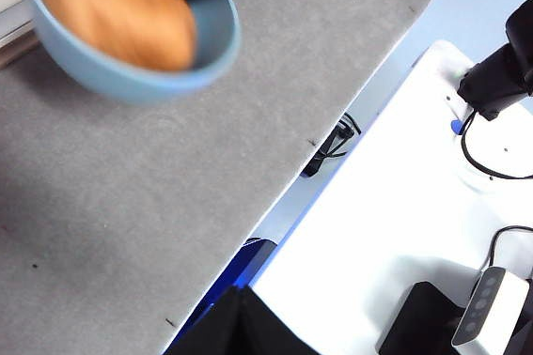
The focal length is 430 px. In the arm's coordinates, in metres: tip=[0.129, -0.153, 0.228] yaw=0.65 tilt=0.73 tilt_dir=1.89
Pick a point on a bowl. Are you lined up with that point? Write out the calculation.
Bowl: pixel (138, 76)
Going straight down, the gripper lands at: (161, 342)
Offset right in the picture ≈ -0.034 m
Offset up in the picture ≈ 0.142 m
Picture right, in the arm's axes = (cos(yaw), sin(yaw)) = (cos(0.65), sin(0.65)) = (0.796, 0.605)
Picture up, in the arm's axes = (-sin(yaw), cos(yaw)) = (-0.605, 0.796)
Move = offset right × picture right + offset up × picture up = -0.034 × (0.796, 0.605) + 0.142 × (-0.605, 0.796) = (-0.113, 0.092) m
New position = tip + move = (0.129, -0.153) + (-0.113, 0.092) = (0.016, -0.061) m
Distance to move = √((-0.113)² + 0.092²) = 0.146 m
Lined up (within 0.02 m)? 0.146 ≥ 0.02, so no
